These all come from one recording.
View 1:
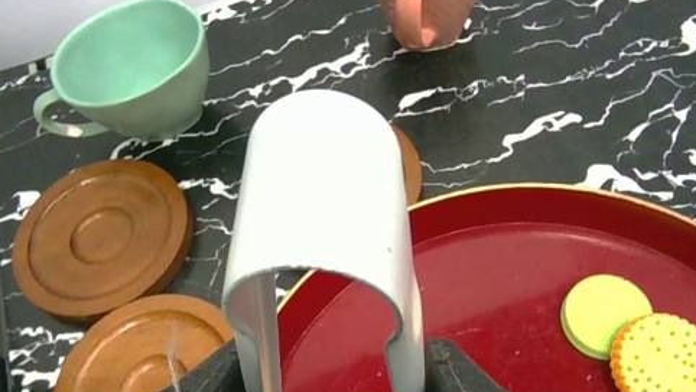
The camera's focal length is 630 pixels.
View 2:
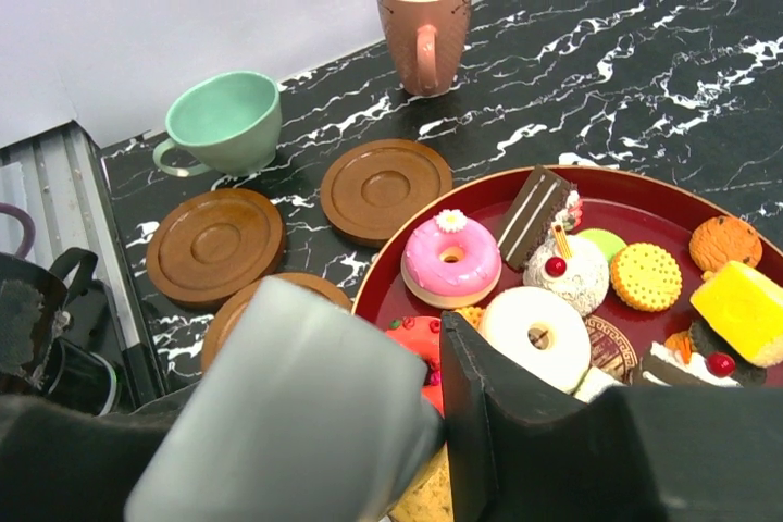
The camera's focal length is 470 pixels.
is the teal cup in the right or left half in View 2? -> Left.
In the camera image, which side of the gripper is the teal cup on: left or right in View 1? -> Left.
